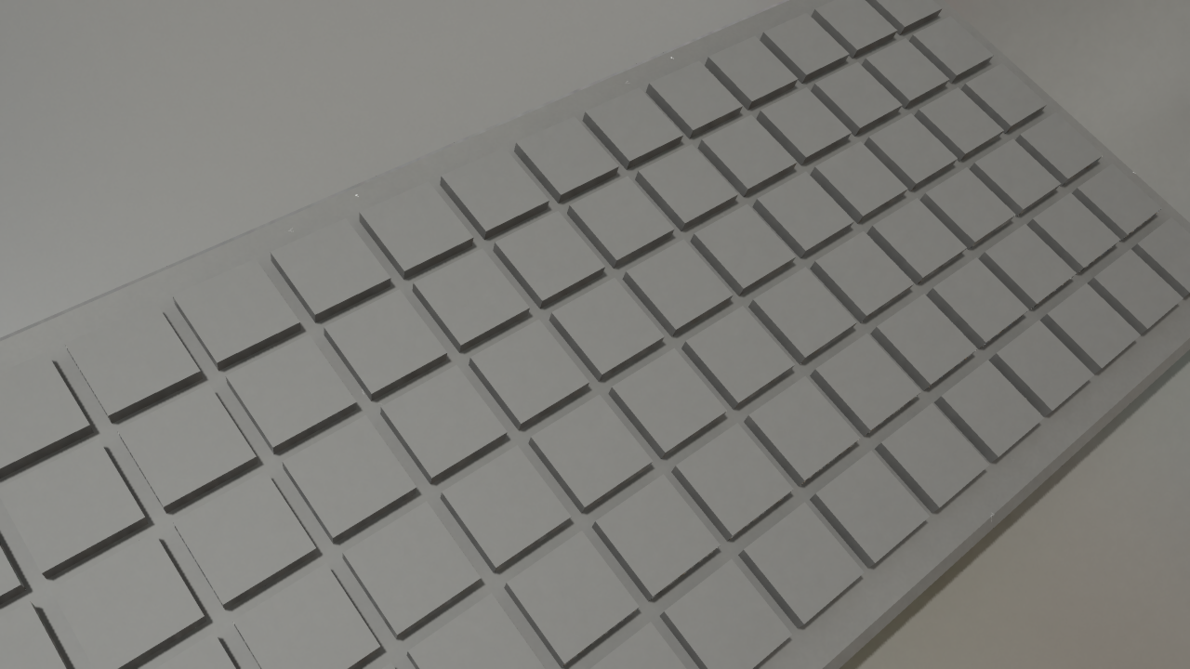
I'm checking: the spot at pixel 444,477 further than 10 in from the camera? (Y/N)
Answer:
N
I'm checking: the keyboard @ 601,375 further than 10 in from the camera? (Y/N)
Answer:
N
I'm checking: the spot at pixel 374,347 further than 3.9 in from the camera? (Y/N)
Answer:
Y
